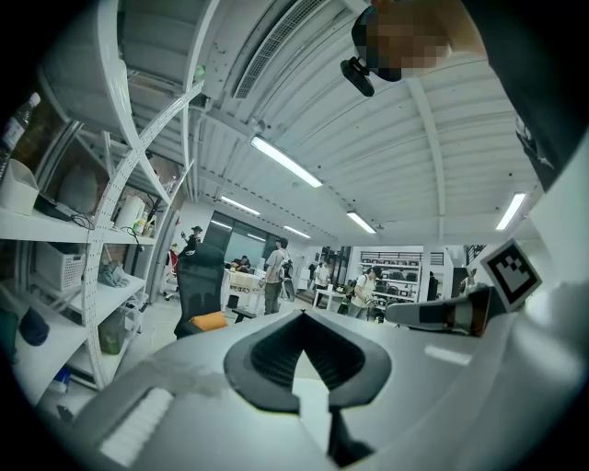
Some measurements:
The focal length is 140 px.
If you measured from the camera, would point x=259, y=178 or point x=259, y=196 be closer?
A: point x=259, y=196
B: point x=259, y=178
B
Determine whether point x=228, y=297 or point x=425, y=246 is closer to the camera.
A: point x=425, y=246
B: point x=228, y=297
B
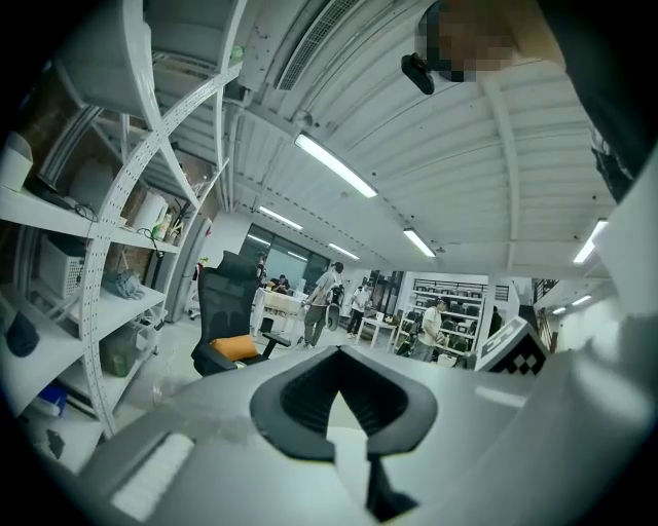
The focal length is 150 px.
If you measured from the camera, would point x=193, y=217 or point x=354, y=190 be closer?
A: point x=354, y=190
B: point x=193, y=217
B
Determine whether point x=335, y=164 or point x=301, y=153 is closer to the camera.
A: point x=335, y=164
B: point x=301, y=153
A
